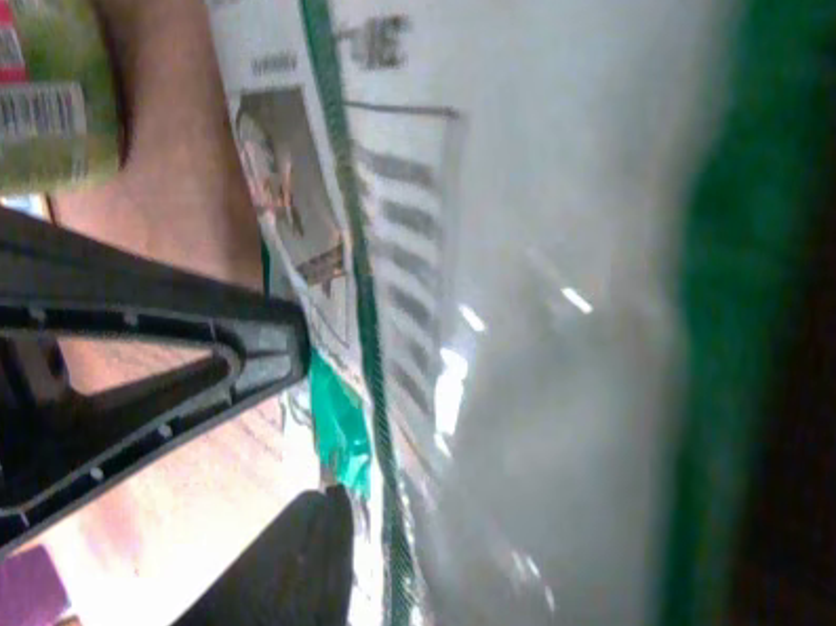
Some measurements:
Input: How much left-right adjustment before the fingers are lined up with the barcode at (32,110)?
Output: Left by 11.8 centimetres.
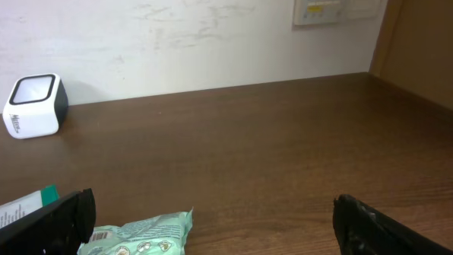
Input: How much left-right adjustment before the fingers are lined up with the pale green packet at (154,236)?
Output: Left by 4.9 centimetres.
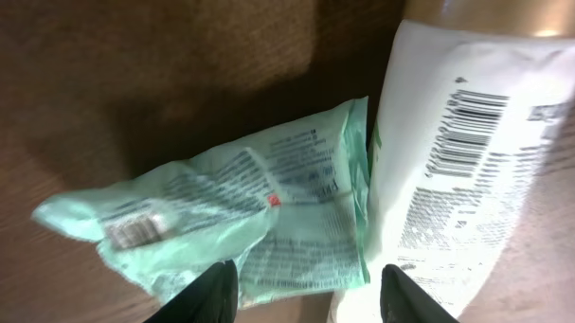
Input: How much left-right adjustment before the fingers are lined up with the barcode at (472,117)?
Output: Right by 4.5 centimetres.
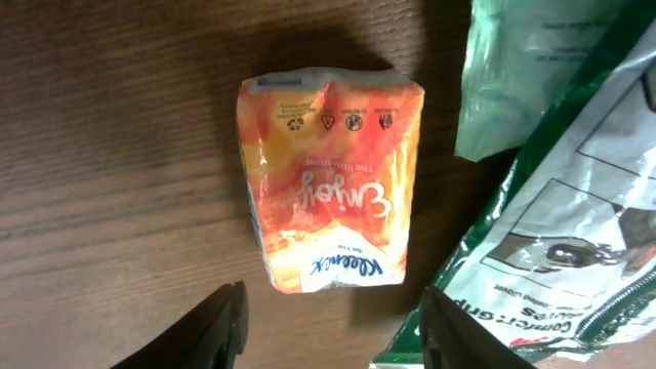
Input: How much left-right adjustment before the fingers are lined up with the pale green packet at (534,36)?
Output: Right by 5.6 centimetres.
